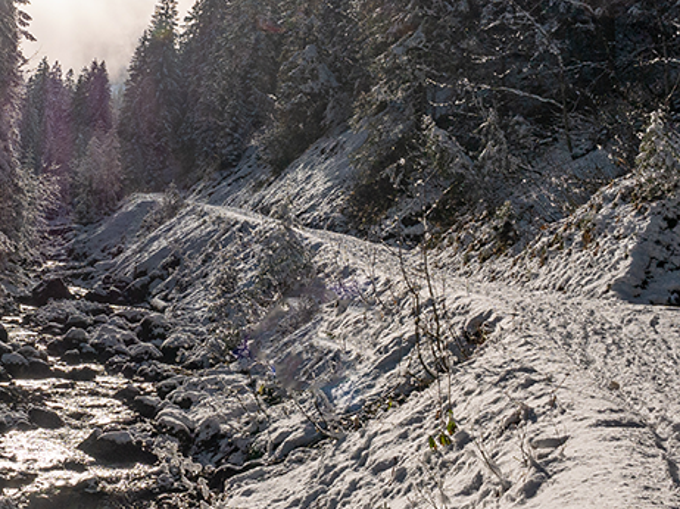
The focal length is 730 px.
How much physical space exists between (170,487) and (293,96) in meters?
29.7

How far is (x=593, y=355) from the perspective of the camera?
1065cm

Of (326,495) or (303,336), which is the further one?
(303,336)

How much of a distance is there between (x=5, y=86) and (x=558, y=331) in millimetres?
15613

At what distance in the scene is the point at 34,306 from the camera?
23.5 metres

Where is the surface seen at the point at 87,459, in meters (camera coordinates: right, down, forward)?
(-4.26, 3.39, 12.27)

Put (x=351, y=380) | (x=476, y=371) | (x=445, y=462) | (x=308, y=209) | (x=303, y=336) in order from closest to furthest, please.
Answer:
(x=445, y=462) → (x=476, y=371) → (x=351, y=380) → (x=303, y=336) → (x=308, y=209)

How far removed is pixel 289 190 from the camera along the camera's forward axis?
1364 inches

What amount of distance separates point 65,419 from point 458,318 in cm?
760

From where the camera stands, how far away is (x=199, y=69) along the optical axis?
62619 millimetres

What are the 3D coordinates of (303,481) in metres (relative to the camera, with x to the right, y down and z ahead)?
(-0.56, 3.00, 10.38)

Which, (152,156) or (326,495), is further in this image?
(152,156)

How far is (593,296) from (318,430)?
21.0 ft

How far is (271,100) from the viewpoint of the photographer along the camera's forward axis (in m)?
46.0

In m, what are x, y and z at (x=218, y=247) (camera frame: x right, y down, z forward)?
(-4.38, -0.28, 25.63)

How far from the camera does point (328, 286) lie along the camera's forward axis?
17157mm

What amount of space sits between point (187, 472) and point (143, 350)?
7553mm

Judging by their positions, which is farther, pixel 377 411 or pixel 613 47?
pixel 613 47

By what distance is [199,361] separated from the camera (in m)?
17.5

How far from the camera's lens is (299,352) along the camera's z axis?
582 inches

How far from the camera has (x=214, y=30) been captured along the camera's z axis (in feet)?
211

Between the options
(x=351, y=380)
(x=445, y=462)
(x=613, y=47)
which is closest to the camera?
(x=445, y=462)

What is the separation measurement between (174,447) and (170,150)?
52760 millimetres
